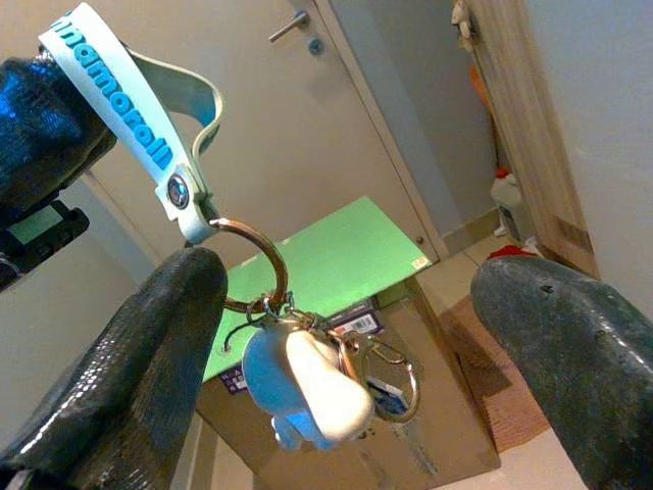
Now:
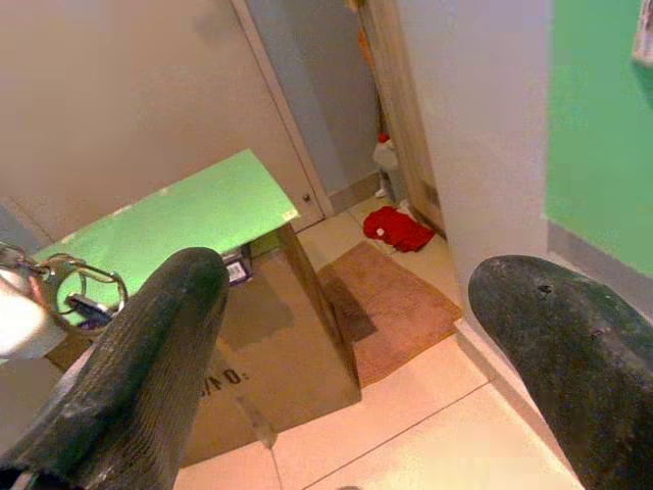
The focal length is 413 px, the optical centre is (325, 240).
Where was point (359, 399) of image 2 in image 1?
[498, 466]
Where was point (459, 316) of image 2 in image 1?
hidden
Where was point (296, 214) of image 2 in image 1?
[427, 262]
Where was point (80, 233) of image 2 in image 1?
hidden
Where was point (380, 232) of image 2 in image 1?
hidden
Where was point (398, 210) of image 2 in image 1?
[524, 249]
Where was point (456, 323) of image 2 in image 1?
hidden
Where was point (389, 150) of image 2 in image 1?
[509, 185]
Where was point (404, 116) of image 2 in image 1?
[529, 150]
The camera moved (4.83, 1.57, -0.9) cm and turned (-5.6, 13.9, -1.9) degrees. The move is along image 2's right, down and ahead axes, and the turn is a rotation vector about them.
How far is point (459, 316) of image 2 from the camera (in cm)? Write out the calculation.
In image 1: hidden, so can't triangulate
Estimated depth ≈ 103.5 cm
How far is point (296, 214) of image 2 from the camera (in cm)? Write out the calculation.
In image 1: (427, 262)
Lens distortion: small
Corrected for the turn = (427, 262) rotated by (5.6, -13.9, 1.9) degrees = (325, 223)
Shift in x = 325 − 296 = 29 px
Pixels from centre = 325 − 325 = 0 px
Depth = (focal length × move right − pixels from centre × move ahead) ÷ shift = (413 × 4.83 − 0 × (-0.9)) ÷ 29 = (1994.79 − 0) ÷ 29 = 1994.79 ÷ 29 = 68.8 cm
